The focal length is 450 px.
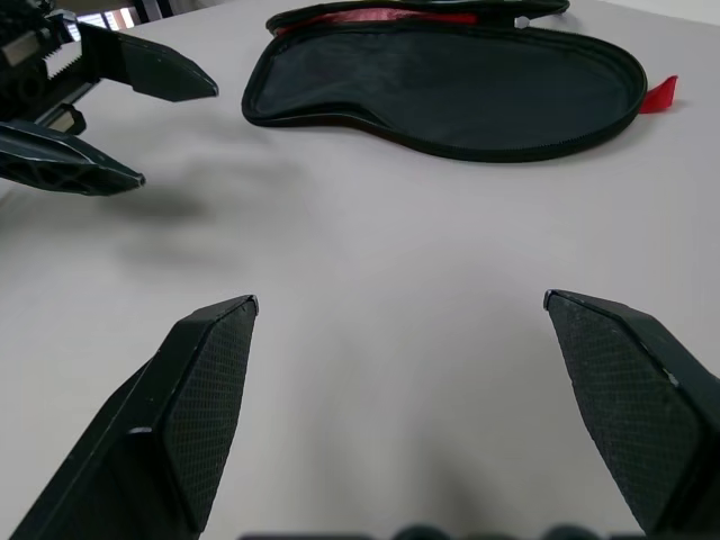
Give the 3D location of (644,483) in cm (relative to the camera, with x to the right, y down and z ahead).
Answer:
(4.5, 3.3, 6.8)

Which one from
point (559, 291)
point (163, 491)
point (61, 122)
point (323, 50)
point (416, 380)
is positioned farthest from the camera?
point (323, 50)

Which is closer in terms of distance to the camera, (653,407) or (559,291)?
(653,407)

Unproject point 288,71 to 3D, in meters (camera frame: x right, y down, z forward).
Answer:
(-0.054, -0.161, 0.358)

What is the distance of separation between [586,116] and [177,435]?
0.976 feet

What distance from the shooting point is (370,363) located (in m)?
0.167

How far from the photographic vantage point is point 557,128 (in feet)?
0.882

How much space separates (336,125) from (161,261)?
15.7cm

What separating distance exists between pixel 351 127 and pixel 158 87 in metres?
0.127

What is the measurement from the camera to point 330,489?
140 mm

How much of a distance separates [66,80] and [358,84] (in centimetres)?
18.4

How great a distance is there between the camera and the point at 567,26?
40.8 centimetres

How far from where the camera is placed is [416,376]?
0.162m

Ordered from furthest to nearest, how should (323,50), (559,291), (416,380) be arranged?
(323,50)
(416,380)
(559,291)

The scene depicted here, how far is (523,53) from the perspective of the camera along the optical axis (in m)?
0.337

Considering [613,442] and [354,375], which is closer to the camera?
[613,442]

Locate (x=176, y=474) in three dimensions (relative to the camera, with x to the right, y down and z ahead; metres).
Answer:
(-0.025, 0.029, 0.062)

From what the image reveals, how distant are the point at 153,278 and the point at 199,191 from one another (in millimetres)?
74

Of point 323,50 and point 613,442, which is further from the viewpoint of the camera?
point 323,50

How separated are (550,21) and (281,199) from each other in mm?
338

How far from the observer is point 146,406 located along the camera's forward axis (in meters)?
0.061

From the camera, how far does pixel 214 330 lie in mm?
77

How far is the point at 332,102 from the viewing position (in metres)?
0.308
